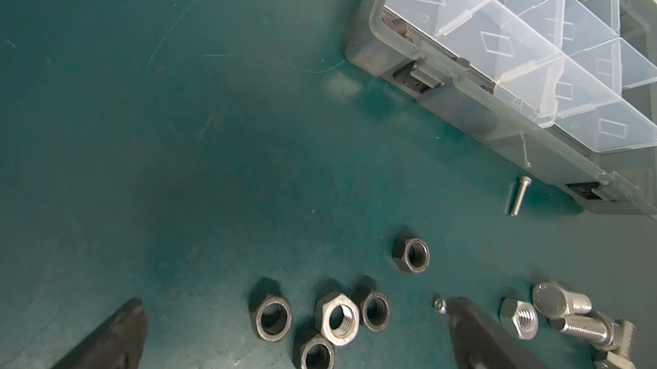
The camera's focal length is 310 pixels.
how wide would u say the shiny silver hex nut located at (x=333, y=302) is
No need to be exact.
=> 0.03 m
What is the Euclidean distance between the shiny silver hex nut located at (x=333, y=302) and the bolt located at (x=523, y=179)?
A. 0.41 m
B. 0.21 m
=> B
